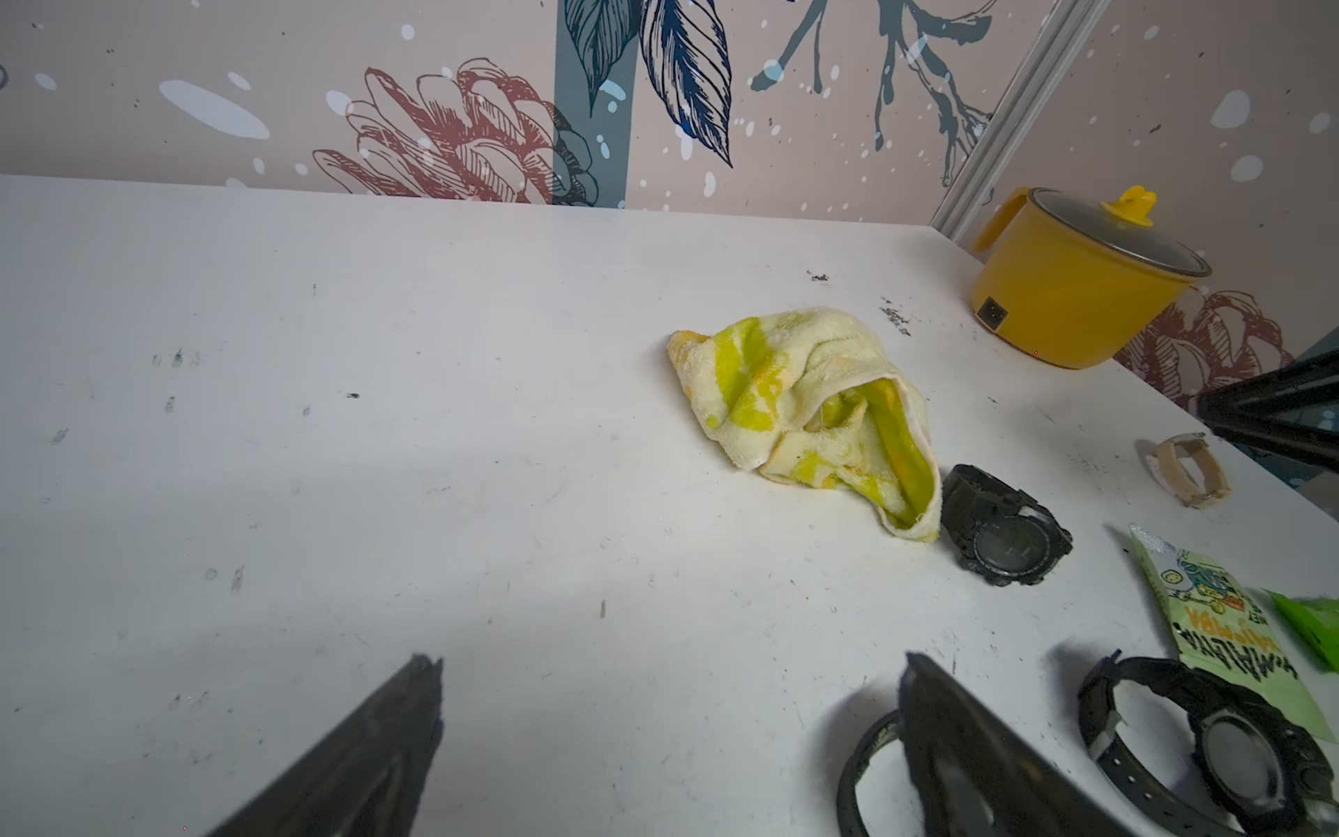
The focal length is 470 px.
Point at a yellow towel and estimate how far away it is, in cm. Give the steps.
Location: (802, 399)
Endpoints: (671, 338), (932, 451)
Apparent span = sqrt((932 - 671)**2 + (451 - 338)**2) = 284 px
Actual span ~ 18.7 cm
Distance = focal length * actual span / apparent span = 470 * 18.7 / 284 = 30.9 cm
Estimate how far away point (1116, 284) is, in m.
0.44
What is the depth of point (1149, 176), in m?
0.57
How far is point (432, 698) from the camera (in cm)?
9.3
